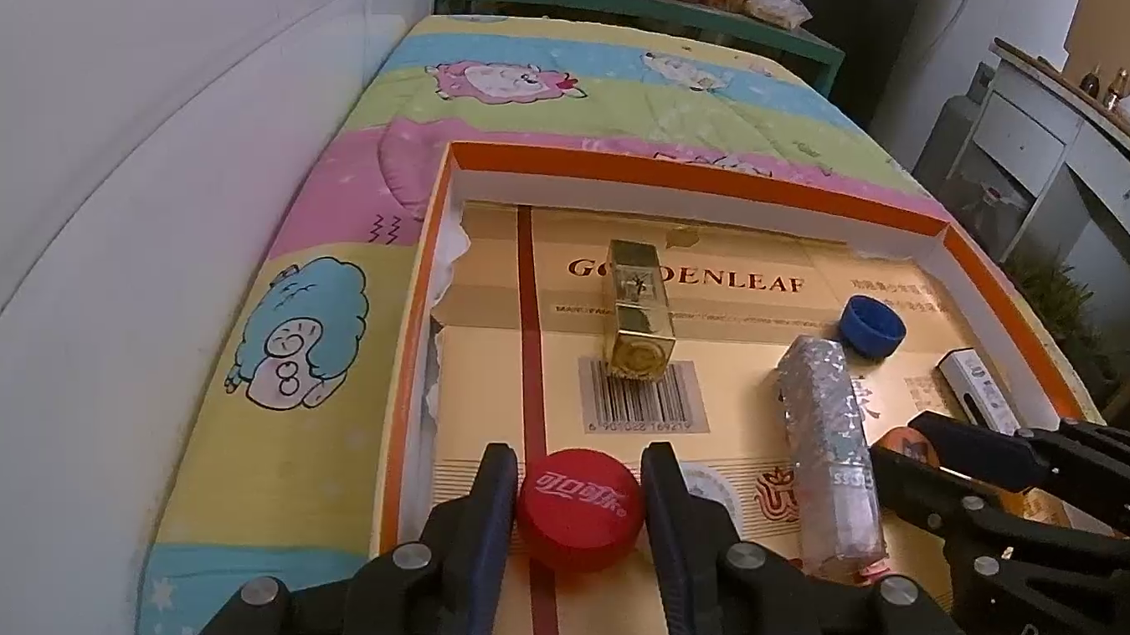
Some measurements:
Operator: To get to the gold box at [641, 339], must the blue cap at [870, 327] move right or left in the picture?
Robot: Left.
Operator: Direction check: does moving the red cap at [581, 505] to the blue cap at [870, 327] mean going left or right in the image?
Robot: Right.
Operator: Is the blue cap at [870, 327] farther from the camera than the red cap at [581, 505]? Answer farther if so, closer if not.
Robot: Farther.
